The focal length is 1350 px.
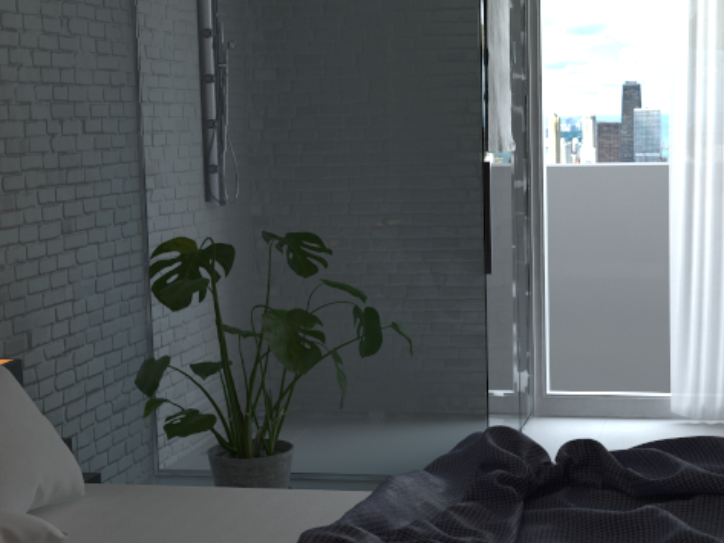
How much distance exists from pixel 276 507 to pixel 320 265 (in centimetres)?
192

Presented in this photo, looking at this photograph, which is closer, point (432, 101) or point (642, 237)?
point (432, 101)

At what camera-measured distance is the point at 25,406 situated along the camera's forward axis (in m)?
3.65

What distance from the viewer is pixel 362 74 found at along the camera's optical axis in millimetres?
5272

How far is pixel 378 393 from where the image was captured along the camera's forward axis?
5408 millimetres

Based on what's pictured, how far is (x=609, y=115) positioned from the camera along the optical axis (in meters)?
6.27

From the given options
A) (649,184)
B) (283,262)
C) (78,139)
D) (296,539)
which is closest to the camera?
(296,539)

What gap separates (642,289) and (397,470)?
1646mm

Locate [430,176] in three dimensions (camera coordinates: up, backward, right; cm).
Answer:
(37, -525, 27)

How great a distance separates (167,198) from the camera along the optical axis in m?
5.54

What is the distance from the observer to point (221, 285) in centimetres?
553

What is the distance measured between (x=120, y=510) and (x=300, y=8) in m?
2.38

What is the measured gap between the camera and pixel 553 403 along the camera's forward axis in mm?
6443

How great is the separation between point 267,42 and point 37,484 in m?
2.40

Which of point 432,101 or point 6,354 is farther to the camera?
point 432,101

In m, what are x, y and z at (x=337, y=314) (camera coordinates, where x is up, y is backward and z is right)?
(-0.17, -5.41, -0.09)

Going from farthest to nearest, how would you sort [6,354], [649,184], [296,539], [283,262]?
[649,184] → [283,262] → [6,354] → [296,539]

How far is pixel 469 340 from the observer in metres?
5.28

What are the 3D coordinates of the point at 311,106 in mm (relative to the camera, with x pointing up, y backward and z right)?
(649, -5340, -195)

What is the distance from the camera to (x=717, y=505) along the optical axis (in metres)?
2.96

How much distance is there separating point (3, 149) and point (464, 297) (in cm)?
179

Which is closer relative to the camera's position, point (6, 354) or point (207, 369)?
point (6, 354)

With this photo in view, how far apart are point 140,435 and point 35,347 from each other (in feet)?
3.04
